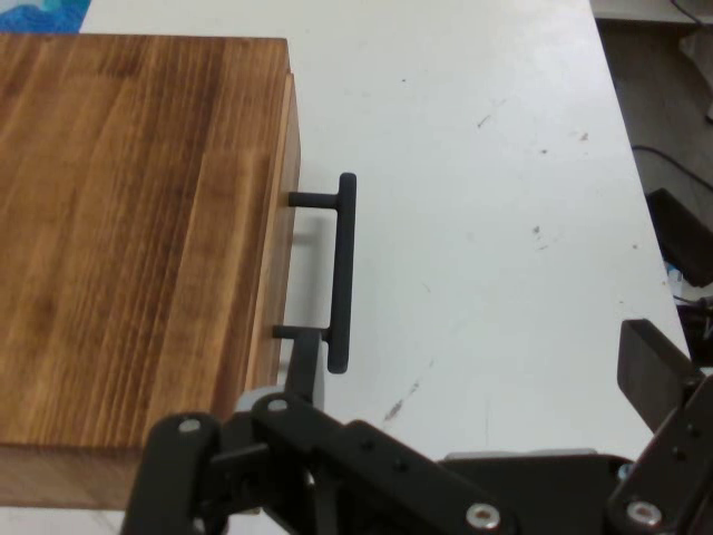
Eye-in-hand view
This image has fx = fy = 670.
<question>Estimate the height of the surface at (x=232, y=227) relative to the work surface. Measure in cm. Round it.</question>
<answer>13 cm</answer>
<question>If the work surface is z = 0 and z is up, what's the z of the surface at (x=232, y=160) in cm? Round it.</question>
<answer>13 cm</answer>
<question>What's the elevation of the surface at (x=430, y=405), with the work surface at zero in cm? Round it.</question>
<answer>0 cm</answer>
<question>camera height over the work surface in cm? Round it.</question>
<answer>49 cm</answer>
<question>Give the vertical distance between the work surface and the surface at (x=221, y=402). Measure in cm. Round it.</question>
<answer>13 cm</answer>
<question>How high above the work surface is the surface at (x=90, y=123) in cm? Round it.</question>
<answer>13 cm</answer>
